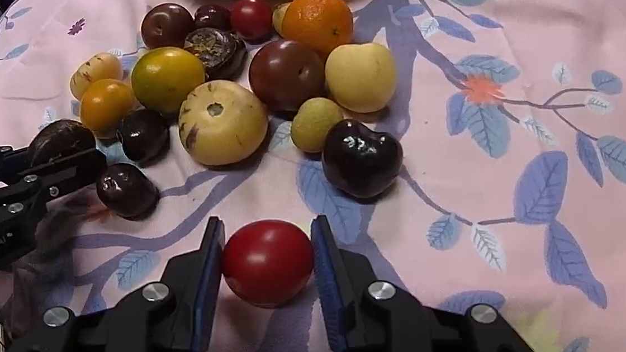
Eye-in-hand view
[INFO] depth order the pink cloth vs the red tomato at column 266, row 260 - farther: The pink cloth.
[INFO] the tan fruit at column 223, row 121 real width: 4.3 centimetres.
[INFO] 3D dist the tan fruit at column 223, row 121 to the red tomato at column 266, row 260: 8.0 centimetres.
